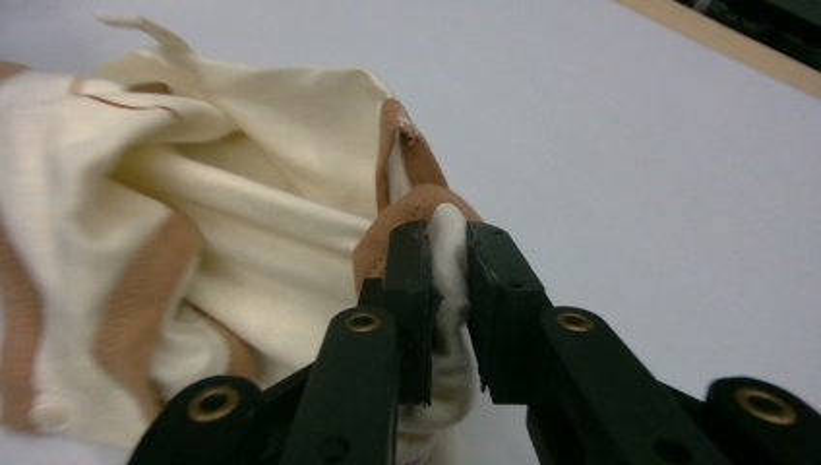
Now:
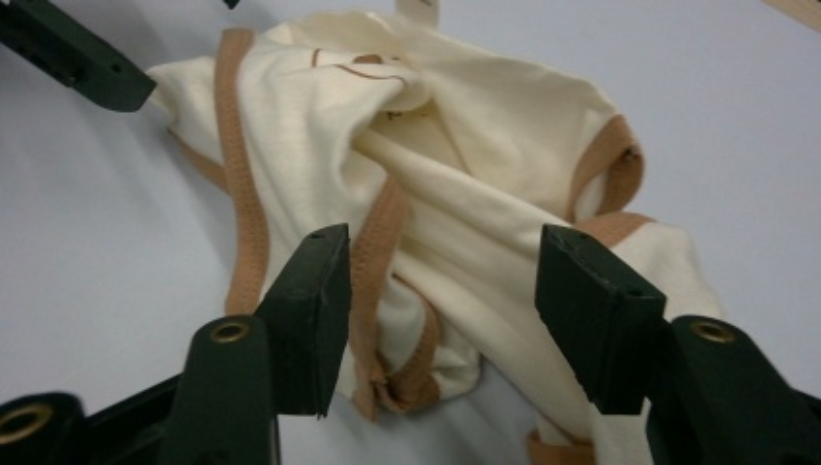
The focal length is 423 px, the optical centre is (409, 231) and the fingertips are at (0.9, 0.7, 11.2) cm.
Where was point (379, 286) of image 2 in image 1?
[150, 341]
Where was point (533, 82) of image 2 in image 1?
[311, 87]
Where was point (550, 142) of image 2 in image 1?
[362, 149]
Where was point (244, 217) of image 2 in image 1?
[6, 275]
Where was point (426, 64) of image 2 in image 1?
[217, 92]
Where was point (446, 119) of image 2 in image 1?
[261, 147]
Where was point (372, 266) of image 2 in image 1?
[138, 320]
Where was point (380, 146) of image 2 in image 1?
[174, 182]
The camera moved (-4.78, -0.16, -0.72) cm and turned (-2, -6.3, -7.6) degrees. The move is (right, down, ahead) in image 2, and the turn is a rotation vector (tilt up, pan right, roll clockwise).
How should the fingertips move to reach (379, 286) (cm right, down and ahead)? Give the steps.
In image 1: (150, 341)
Lens distortion: small
With the camera's turn undone = (150, 341) rotated by (2, 6.3, 7.6) degrees = (201, 290)
Disparity in x = 201 - 379 = -178 px
Pixels from centre = 201 - 409 = -208 px
Depth = (focal length * move right - pixels from centre * move ahead) / disparity = (423 * (-4.78) - (-208) * (-0.72)) / (-178) = (-2021.94 - 149.76) / (-178) = -2171.7 / (-178) = 12.2 cm
Right of the camera = (x - centre x) * depth / focal length = (379 - 409) * 12.2 / 423 = -0.9 cm
Down from the camera = (y - centre y) * depth / focal length = (286 - 231) * 12.2 / 423 = 1.6 cm
Offset = (right, down, depth) - fingertips = (-0.9, 1.6, 12.2) - (0.9, 0.7, 11.2) = (-1.8, 0.9, 1.0) cm
Would the fingertips close on that exact spot? maybe
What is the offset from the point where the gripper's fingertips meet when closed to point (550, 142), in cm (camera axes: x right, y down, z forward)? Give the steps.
In image 1: (362, 149)
Lens distortion: small
With the camera's turn undone = (362, 149) rotated by (2, 6.3, 7.6) degrees = (421, 132)
Disparity in x = 421 - 550 = -129 px
Pixels from centre = 421 - 409 = 12 px
Depth = (focal length * move right - pixels from centre * move ahead) / disparity = (423 * (-4.78) - 12 * (-0.72)) / (-129) = (-2021.94 - (-8.64)) / (-129) = -2013.3 / (-129) = 15.6 cm
Right of the camera = (x - centre x) * depth / focal length = (550 - 409) * 15.6 / 423 = 5.2 cm
Down from the camera = (y - centre y) * depth / focal length = (142 - 231) * 15.6 / 423 = -3.3 cm
Offset = (right, down, depth) - fingertips = (5.2, -3.3, 15.6) - (0.9, 0.7, 11.2) = (4.3, -4.0, 4.4) cm
Would the fingertips close on that exact spot? no
